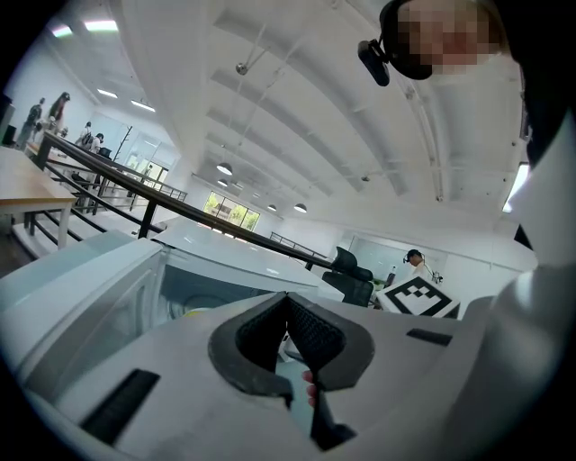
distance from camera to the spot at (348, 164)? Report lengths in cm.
about 353.5 centimetres
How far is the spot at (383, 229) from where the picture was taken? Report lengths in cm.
about 384.0 centimetres
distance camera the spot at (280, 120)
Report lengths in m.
about 2.777 metres
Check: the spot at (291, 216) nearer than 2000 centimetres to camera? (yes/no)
yes
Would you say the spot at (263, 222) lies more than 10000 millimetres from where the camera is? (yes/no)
no
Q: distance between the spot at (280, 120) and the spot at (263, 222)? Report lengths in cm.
about 413.0 centimetres
